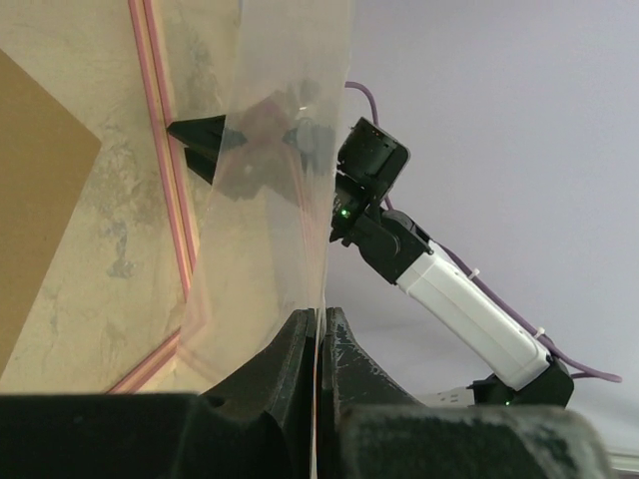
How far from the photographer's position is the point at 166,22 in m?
0.48

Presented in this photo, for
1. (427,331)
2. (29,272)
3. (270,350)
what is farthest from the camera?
(427,331)

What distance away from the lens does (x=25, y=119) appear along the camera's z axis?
322 millimetres

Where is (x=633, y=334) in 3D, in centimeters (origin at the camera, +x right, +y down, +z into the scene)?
(52.7, 16.0, 68.4)

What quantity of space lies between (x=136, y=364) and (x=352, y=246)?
43.0 cm

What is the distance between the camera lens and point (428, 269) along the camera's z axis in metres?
0.45

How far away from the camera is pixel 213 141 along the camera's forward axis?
1.423 feet

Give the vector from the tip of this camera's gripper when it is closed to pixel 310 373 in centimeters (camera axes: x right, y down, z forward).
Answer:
(-0.3, 0.3, -5.3)

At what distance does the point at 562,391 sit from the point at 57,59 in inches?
21.53

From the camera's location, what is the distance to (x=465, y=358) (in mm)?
787

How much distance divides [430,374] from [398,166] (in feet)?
1.72

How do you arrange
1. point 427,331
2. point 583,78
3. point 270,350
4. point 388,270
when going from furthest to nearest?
point 427,331 → point 583,78 → point 388,270 → point 270,350

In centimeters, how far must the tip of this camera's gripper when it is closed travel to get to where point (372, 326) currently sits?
69.7

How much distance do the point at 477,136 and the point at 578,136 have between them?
144mm

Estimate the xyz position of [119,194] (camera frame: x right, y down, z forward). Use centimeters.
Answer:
(-19.0, -4.3, 41.7)

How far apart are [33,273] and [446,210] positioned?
1.876 ft

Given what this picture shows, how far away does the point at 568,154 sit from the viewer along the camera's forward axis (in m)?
0.62

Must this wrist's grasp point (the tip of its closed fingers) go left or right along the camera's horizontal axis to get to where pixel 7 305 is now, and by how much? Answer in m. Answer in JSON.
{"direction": "left", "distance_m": 0.219}

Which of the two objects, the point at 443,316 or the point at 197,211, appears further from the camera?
the point at 197,211

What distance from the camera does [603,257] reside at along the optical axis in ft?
2.16

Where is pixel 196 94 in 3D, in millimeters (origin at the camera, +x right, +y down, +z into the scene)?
(-152, -180, 540)

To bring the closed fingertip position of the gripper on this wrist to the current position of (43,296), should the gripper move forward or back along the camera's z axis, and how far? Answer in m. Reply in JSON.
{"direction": "forward", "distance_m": 0.193}

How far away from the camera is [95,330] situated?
390mm

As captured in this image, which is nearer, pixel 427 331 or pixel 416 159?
pixel 416 159

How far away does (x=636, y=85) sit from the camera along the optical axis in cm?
57.2

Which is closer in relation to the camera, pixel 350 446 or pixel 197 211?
pixel 350 446

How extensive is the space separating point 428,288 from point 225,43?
1.442 ft
